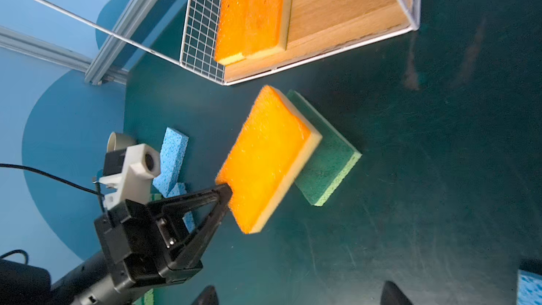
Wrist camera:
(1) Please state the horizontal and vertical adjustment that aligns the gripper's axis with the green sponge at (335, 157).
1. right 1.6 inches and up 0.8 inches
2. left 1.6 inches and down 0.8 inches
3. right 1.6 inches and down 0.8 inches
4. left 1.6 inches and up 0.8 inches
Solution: 3. right 1.6 inches and down 0.8 inches
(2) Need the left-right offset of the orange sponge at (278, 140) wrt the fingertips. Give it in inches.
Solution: Left 0.5 inches.
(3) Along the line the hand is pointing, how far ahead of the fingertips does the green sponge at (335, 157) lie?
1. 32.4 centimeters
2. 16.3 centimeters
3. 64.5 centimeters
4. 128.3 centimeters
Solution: 2. 16.3 centimeters
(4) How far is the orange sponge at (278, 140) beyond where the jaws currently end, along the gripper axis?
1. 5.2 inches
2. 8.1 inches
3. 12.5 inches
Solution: 1. 5.2 inches
